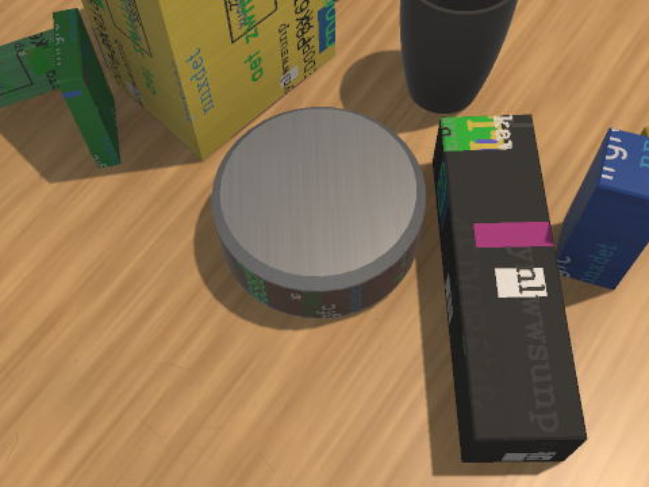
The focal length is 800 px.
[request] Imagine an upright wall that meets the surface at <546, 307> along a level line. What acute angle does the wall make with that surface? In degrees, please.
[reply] approx. 90 deg
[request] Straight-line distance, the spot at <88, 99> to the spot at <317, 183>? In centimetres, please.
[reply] approx. 9.9 centimeters
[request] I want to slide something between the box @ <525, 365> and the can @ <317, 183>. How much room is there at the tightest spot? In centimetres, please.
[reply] approx. 0.8 centimeters
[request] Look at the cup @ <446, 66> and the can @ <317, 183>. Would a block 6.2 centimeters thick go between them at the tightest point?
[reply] no
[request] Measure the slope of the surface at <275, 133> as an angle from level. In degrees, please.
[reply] approx. 0 deg
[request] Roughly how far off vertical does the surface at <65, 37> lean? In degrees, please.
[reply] approx. 90 deg
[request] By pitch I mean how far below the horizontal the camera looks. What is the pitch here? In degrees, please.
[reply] approx. 62 deg
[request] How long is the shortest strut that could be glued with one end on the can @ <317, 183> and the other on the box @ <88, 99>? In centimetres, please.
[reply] approx. 5.5 centimeters
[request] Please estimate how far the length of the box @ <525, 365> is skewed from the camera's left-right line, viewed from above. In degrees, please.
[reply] approx. 89 deg
